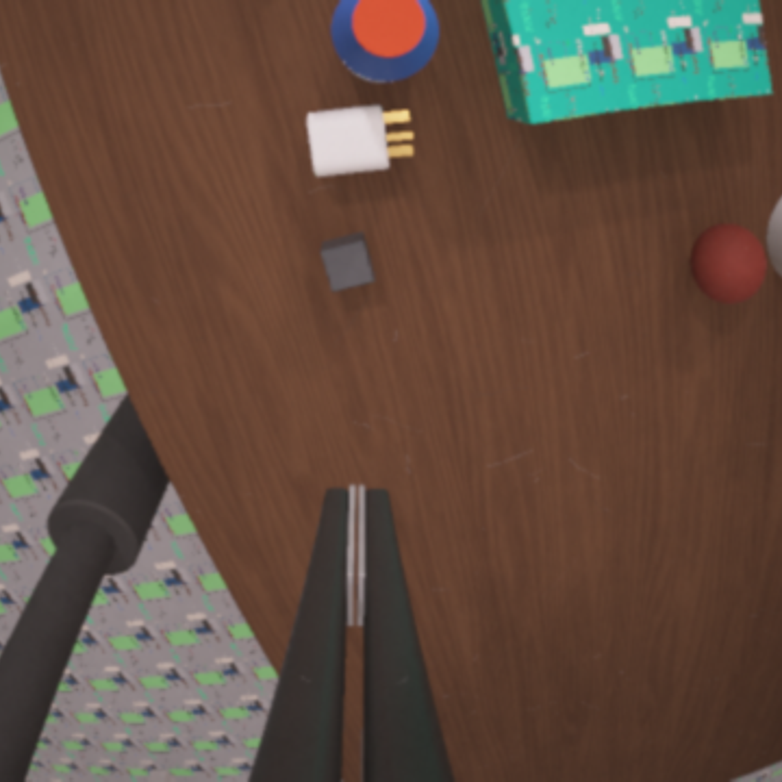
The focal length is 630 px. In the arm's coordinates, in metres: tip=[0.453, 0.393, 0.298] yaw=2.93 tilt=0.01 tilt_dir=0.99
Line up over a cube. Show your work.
Cube: at (348, 261)
Spot straight below the gripper: (360, 250)
Gap right in the picture ≈ -0.007 m
Gap up in the picture ≈ -0.007 m
Picture right, in the arm's axes = (cos(yaw), sin(yaw)) = (cos(2.93), sin(2.93)) = (-0.978, 0.210)
Picture up, in the arm's axes = (-sin(yaw), cos(yaw)) = (-0.210, -0.978)
Move = gap right · picture right + gap up · picture up = -0.007 · (-0.978, 0.210) + (-0.007) · (-0.210, -0.978) = (0.008, 0.005) m
New position = tip + move = (0.453, 0.393) + (0.008, 0.005) = (0.461, 0.398) m
Length of the move = √(0.008² + 0.005²) = 0.009 m
Lined up to begin with (within 0.02 m)? 0.009 < 0.02, so yes
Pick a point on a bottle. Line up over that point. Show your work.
Bottle: at (385, 38)
Spot straight below the gripper: (360, 250)
Gap right in the picture ≈ 0.010 m
Gap up in the picture ≈ 0.124 m
Picture right, in the arm's axes = (cos(yaw), sin(yaw)) = (cos(2.93), sin(2.93)) = (-0.978, 0.210)
Picture up, in the arm's axes = (-sin(yaw), cos(yaw)) = (-0.210, -0.978)
Move = gap right · picture right + gap up · picture up = 0.010 · (-0.978, 0.210) + 0.124 · (-0.210, -0.978) = (-0.036, -0.119) m
New position = tip + move = (0.453, 0.393) + (-0.036, -0.119) = (0.417, 0.274) m
Length of the move = √((-0.036)² + (-0.119)²) = 0.124 m
Lined up to begin with (within 0.02 m)? 0.124 ≥ 0.02, so no
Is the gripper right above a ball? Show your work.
Ball: at (728, 263)
Spot straight below the gripper: (360, 250)
Gap right in the picture ≈ 0.242 m
Gap up in the picture ≈ 0.011 m (measured in the arm's xy plane; from this camera angle, the point appears below the landing spot)
Picture right, in the arm's axes = (cos(yaw), sin(yaw)) = (cos(2.93), sin(2.93)) = (-0.978, 0.210)
Picture up, in the arm's axes = (-sin(yaw), cos(yaw)) = (-0.210, -0.978)
Move = gap right · picture right + gap up · picture up = 0.242 · (-0.978, 0.210) + 0.011 · (-0.210, -0.978) = (-0.239, 0.040) m
New position = tip + move = (0.453, 0.393) + (-0.239, 0.040) = (0.214, 0.433) m
Length of the move = √((-0.239)² + 0.040²) = 0.242 m
Lined up (within 0.02 m)? 0.242 ≥ 0.02, so no
